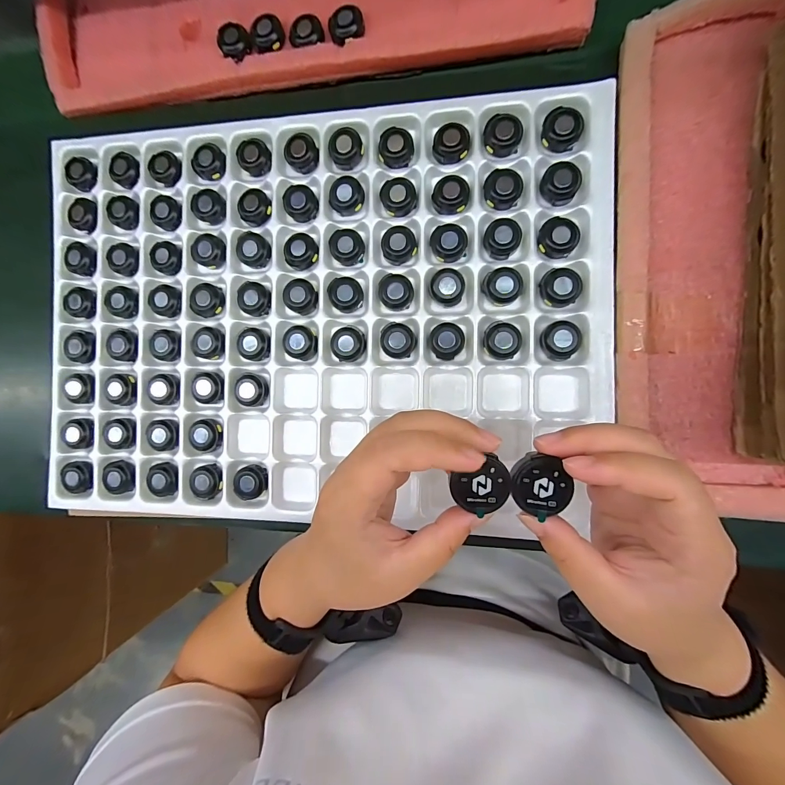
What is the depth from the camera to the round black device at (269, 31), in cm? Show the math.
Edge pixels: (266, 13), (266, 53)
Physical span across the line of sight: about 3.5 cm
Apparent span = 53 - 13 = 40 px
Focal length: about 350 px
Depth = focal length * physical span / apparent span = 350 * 3.5 / 40 = 30.6 cm
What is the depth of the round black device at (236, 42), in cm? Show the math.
Edge pixels: (234, 22), (234, 60)
Physical span across the line of sight: about 3.5 cm
Apparent span = 60 - 22 = 38 px
Depth = focal length * physical span / apparent span = 350 * 3.5 / 38 = 32.2 cm
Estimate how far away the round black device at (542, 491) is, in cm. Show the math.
Edge pixels: (540, 453), (541, 522)
Physical span across the line of sight: about 3.4 cm
Apparent span = sqrt((541 - 540)^2 + (522 - 453)^2) = 69 px
Depth = focal length * physical span / apparent span = 350 * 3.4 / 69 = 17.2 cm
